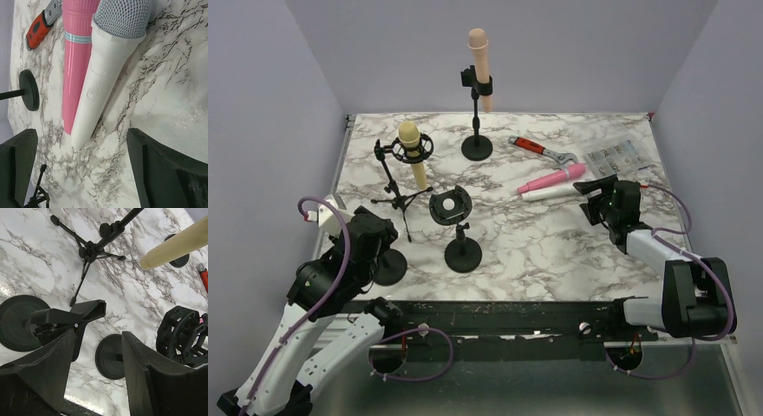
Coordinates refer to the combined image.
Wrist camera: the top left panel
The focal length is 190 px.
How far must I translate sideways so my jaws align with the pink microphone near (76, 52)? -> 0.9 cm to the left.
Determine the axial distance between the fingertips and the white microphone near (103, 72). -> Approx. 6.9 cm.
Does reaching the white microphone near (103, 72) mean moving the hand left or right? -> Right.
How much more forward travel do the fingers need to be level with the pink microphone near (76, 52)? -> Approx. 11.6 cm.
